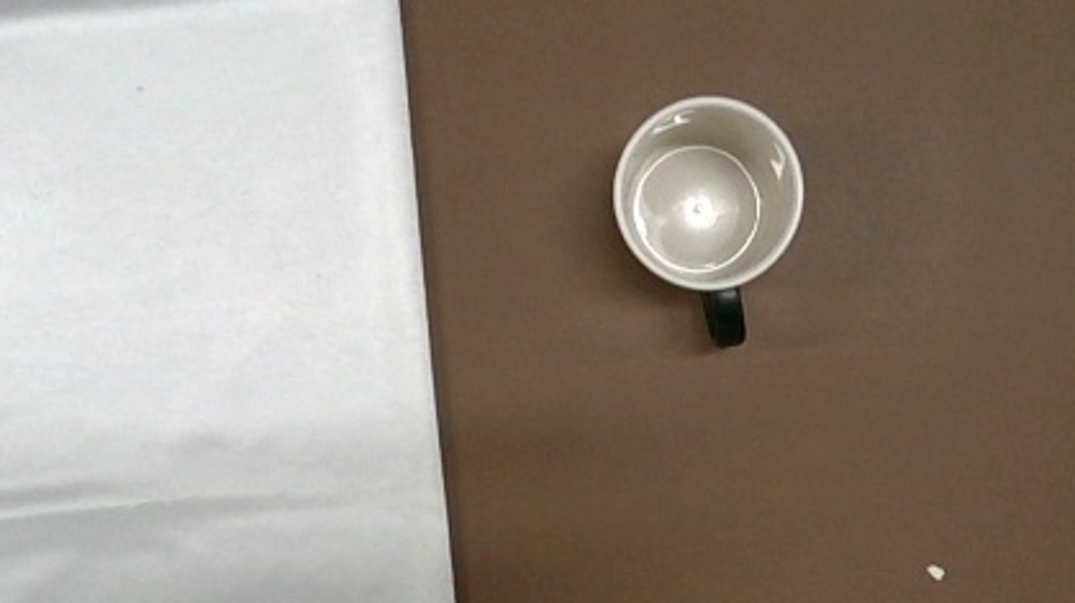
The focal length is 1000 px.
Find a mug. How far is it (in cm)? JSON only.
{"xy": [709, 175], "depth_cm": 57.3}
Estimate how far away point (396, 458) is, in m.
0.600
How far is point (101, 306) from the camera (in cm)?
59.5
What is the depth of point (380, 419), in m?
0.598
